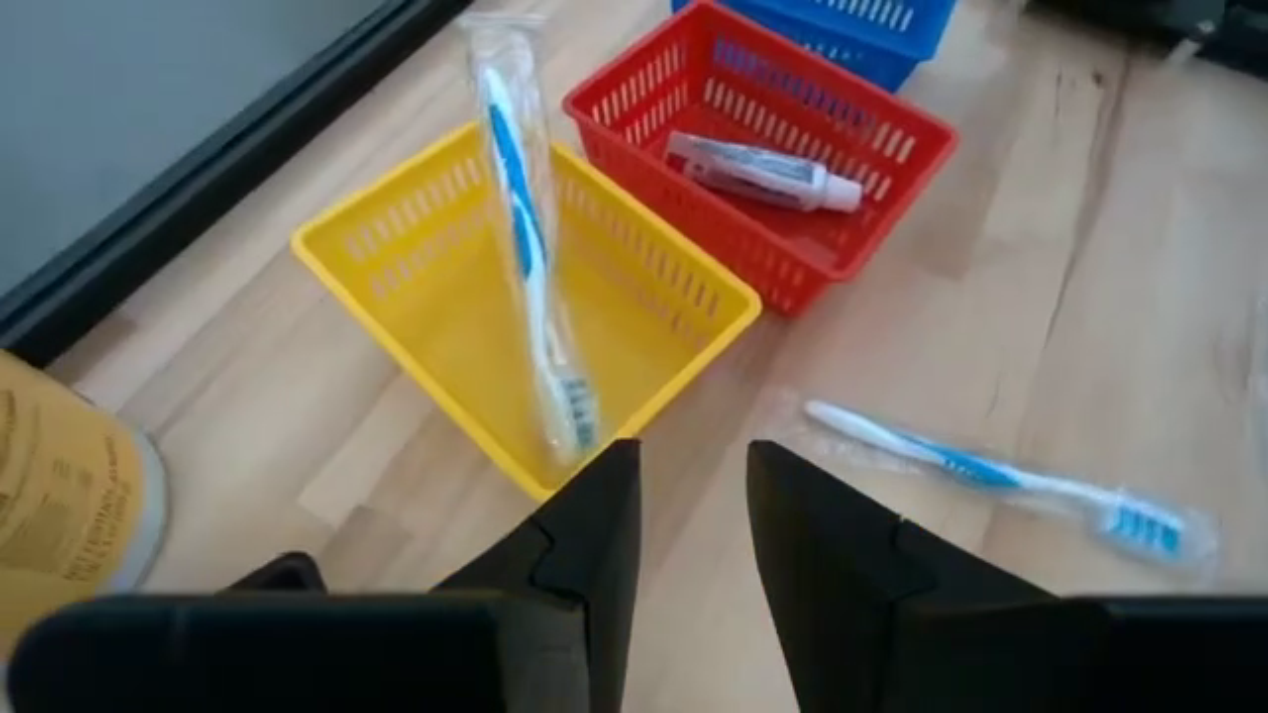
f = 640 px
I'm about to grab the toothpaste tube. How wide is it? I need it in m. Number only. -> 0.024
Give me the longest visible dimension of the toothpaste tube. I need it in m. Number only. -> 0.101
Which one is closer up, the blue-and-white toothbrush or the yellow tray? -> blue-and-white toothbrush
